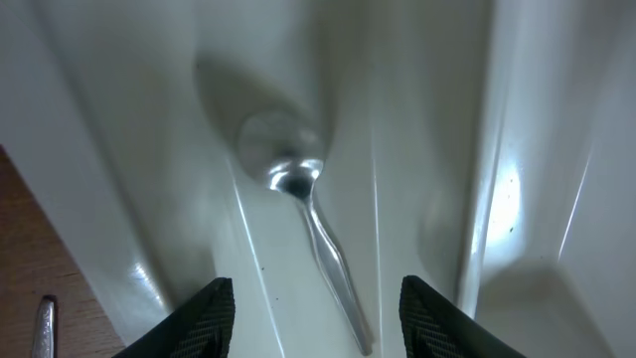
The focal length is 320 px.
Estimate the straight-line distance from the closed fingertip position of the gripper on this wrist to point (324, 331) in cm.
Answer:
8.0

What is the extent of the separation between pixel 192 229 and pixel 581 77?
15.3 centimetres

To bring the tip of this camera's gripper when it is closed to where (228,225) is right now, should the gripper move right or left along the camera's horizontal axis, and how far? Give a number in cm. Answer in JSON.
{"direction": "left", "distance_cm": 3.6}

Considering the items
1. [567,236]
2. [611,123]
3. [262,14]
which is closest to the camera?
[262,14]

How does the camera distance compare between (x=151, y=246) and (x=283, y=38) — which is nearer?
(x=283, y=38)

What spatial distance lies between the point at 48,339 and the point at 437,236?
0.614ft

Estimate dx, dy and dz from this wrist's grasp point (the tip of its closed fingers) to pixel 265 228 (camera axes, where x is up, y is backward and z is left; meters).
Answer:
(0.014, -0.037, 0.021)

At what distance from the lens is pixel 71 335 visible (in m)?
0.152

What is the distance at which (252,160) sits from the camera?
11.7 centimetres

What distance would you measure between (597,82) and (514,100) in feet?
0.090

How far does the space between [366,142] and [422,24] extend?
0.139 feet

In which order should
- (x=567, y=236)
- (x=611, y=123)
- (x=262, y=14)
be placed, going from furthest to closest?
(x=567, y=236)
(x=611, y=123)
(x=262, y=14)

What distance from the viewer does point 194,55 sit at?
10.0 centimetres

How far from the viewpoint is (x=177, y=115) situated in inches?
4.28

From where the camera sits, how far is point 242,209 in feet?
0.415

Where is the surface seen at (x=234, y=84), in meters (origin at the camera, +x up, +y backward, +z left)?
(0.031, -0.105, 0.028)

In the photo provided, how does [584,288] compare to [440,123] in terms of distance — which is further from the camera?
[584,288]

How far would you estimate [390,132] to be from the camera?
11.7cm

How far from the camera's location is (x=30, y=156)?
11.2 centimetres

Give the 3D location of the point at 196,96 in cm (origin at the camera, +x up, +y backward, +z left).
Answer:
(2.7, -10.6, 4.1)

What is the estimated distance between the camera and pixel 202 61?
0.101m

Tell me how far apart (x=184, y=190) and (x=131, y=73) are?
0.143 ft

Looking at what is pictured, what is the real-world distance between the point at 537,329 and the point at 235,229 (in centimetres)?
15.8

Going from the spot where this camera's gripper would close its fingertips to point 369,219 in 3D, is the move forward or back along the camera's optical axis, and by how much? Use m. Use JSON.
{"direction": "forward", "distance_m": 0.038}

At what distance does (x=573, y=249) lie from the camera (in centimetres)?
14.8

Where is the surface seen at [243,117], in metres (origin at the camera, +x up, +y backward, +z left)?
(0.021, -0.110, 0.026)

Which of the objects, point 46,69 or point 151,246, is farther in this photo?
point 151,246
